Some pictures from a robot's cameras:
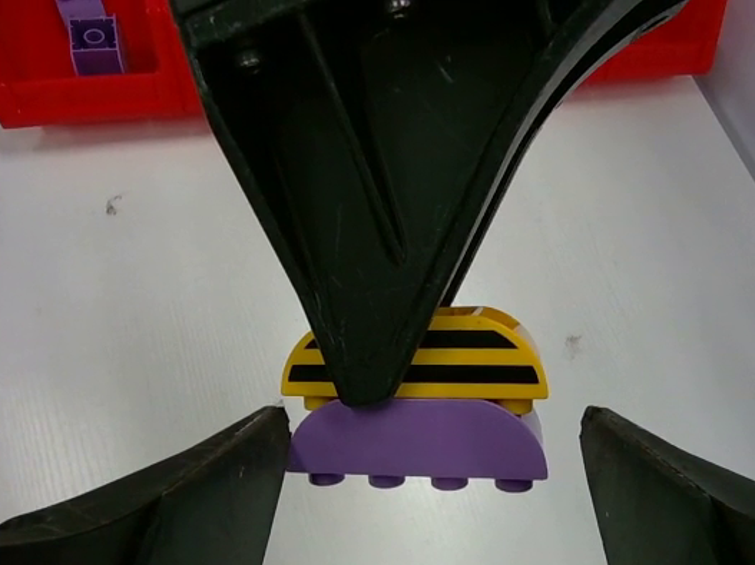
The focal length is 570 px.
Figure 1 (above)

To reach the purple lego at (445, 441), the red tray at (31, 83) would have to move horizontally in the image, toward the right.
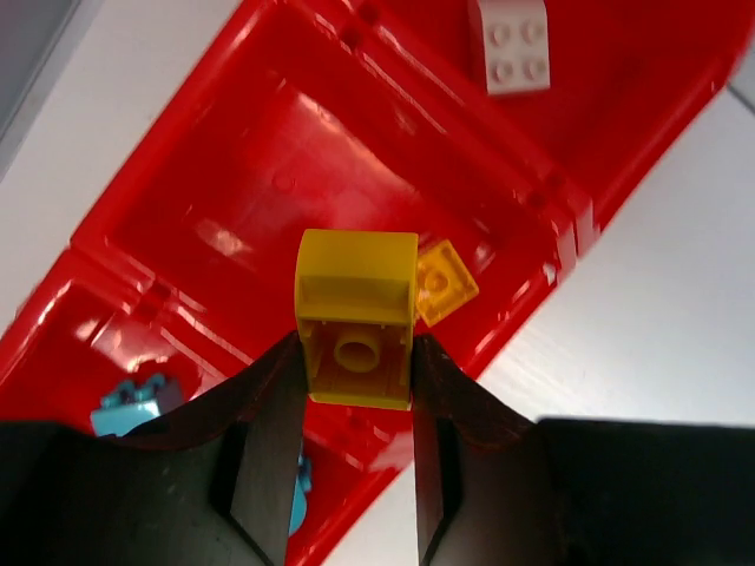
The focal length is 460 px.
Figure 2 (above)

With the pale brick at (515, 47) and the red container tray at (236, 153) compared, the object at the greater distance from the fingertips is the pale brick.
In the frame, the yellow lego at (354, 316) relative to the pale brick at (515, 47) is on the left.
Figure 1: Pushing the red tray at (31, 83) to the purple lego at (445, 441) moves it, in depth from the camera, closer
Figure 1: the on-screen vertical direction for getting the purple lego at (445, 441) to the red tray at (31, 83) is up
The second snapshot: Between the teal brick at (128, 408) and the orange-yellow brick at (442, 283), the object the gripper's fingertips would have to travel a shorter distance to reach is the orange-yellow brick.
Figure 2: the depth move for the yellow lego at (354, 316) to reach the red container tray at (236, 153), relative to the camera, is farther
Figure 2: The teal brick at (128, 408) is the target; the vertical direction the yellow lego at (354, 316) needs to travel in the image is down.
